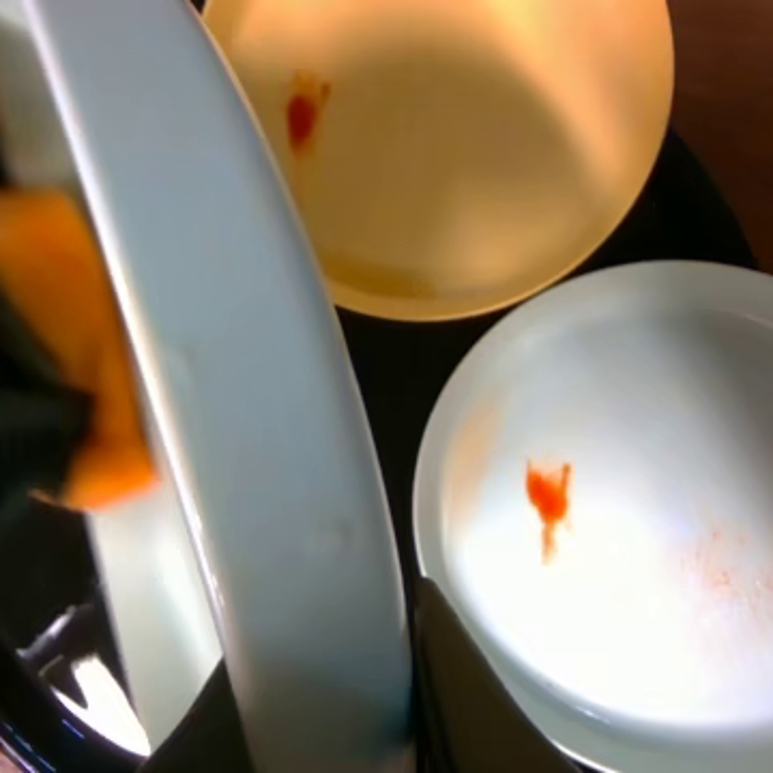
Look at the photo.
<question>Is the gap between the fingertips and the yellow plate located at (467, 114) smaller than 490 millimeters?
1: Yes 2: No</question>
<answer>1: Yes</answer>
